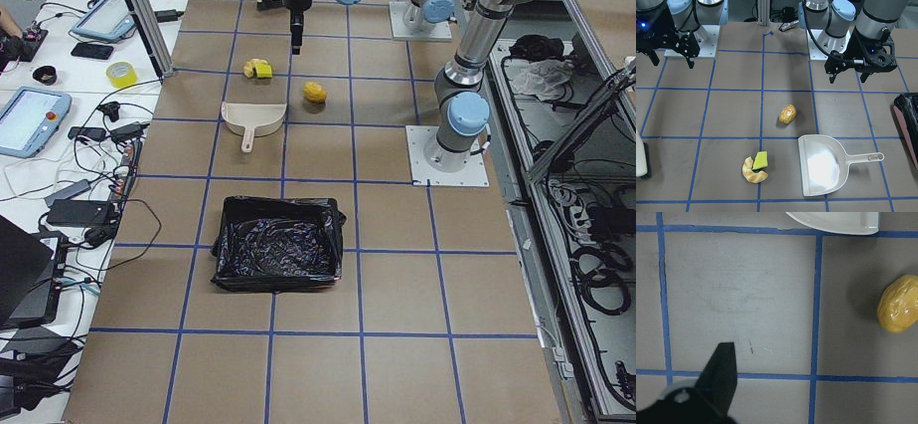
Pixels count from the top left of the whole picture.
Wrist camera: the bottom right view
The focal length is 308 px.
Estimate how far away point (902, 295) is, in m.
0.443
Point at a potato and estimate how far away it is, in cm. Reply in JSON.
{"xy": [905, 303], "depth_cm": 44.2}
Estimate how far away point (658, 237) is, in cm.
46.8
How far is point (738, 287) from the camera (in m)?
0.475
